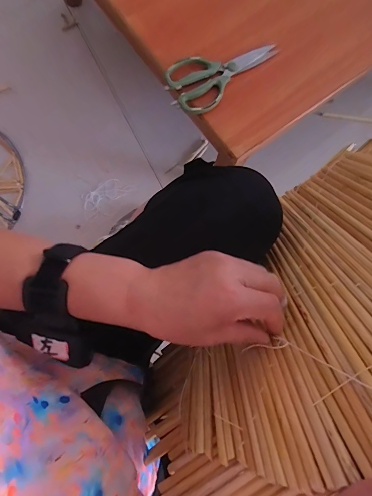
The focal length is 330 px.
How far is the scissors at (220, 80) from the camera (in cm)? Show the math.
Edge pixels: (165, 72), (274, 55)
Actual size across the view ≈ 19.5 cm
Apparent size = √((274 - 165)² + (72 - 55)²) = 110 px
Depth = focal length × actual size / apparent size = 330 × 19.5 / 110 = 58.5 cm
